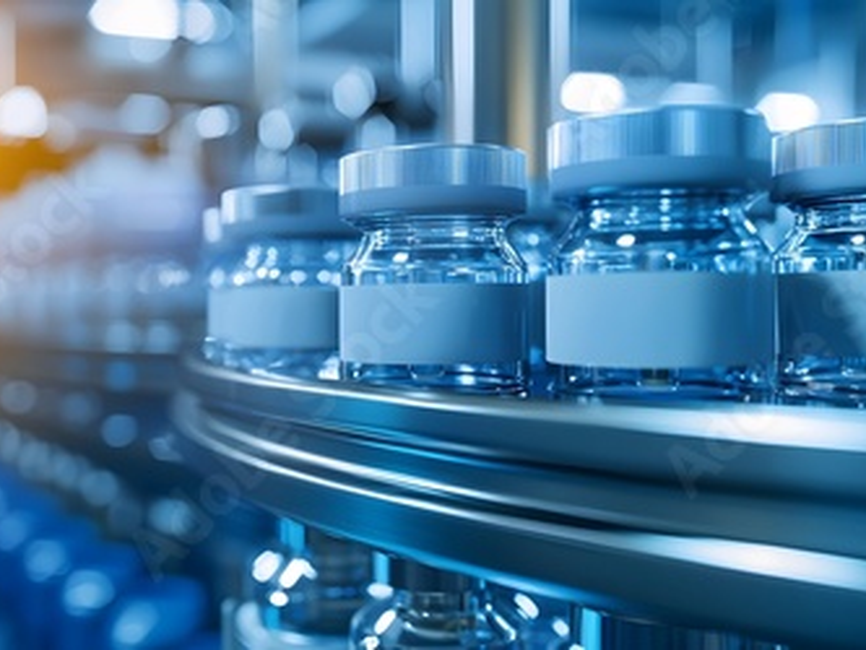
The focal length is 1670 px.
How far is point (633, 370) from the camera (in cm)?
22.7
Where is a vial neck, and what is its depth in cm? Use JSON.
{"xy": [667, 209], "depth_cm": 24.2}
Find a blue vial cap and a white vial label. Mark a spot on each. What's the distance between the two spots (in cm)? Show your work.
Blue vial cap: at (659, 152), depth ≈ 22.4 cm
White vial label: at (659, 321), depth ≈ 22.4 cm
Gap in the image plane ≈ 2.3 cm
Depth gap = 22.4 - 22.4 = 0.0 cm
Total distance = √(gap in the image plane² + depth gap²) = √(2.3² + 0.0²) = 2.3 cm
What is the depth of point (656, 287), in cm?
22.4
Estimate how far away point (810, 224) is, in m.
0.24
